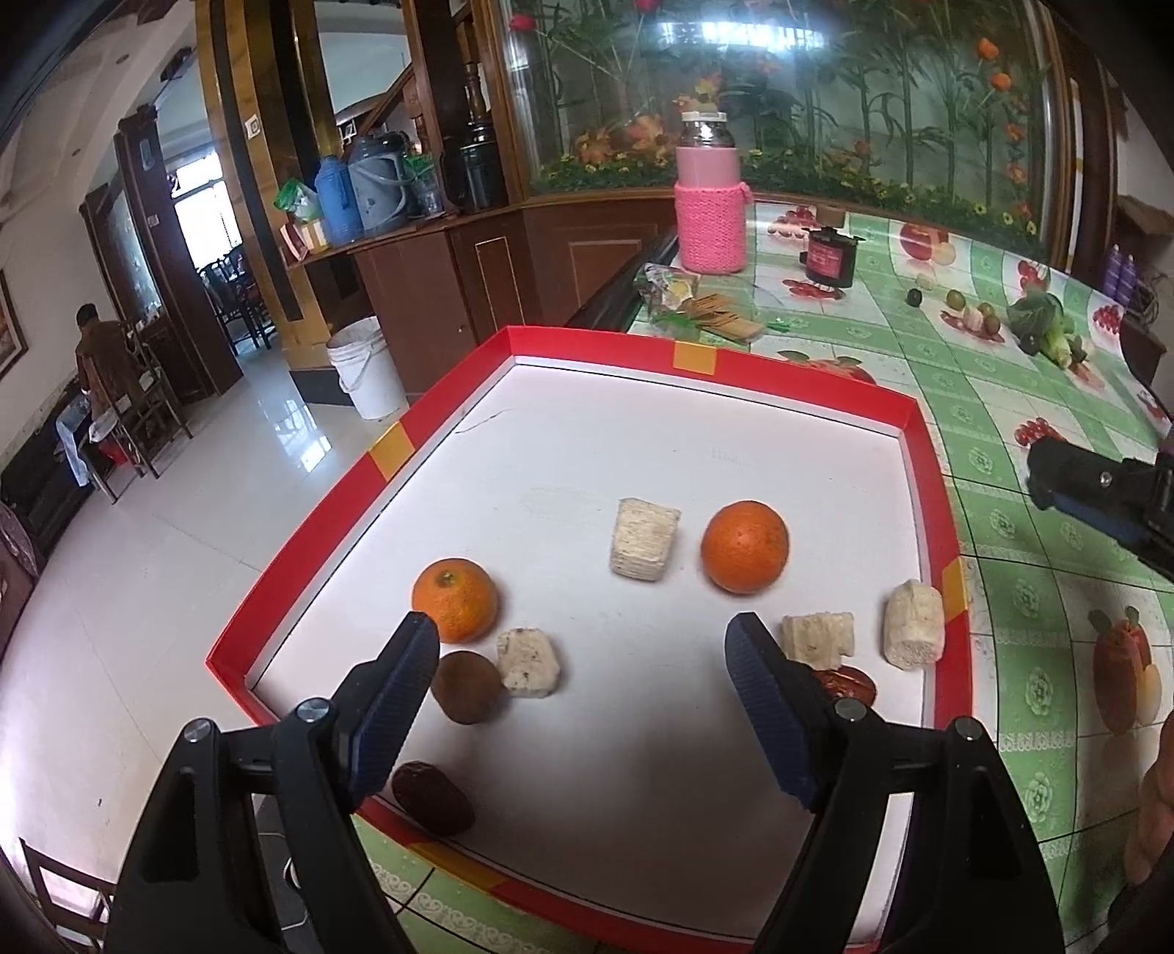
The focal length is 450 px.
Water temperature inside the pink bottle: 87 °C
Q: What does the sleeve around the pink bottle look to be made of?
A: It looks like knitted or crocheted pink yarn.
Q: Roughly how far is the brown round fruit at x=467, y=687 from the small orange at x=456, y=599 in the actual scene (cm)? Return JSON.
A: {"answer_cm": 3.0}
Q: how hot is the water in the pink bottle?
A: The water in the pink bottle is at 87 °C.
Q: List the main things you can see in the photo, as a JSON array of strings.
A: ["red-edged white tray", "orange fruits", "pale chunks", "round brown item", "dates", "black gripper fingers", "pink bottle", "dark jar", "wooden sticks", "green leafy vegetable", "patterned tablecloth", "white bucket", "blue flask", "chairs", "seated person"]
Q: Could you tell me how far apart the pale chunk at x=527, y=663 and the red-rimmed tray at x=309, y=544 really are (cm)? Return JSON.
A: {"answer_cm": 11.1}
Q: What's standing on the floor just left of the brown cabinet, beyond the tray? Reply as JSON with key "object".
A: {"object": "white bucket"}
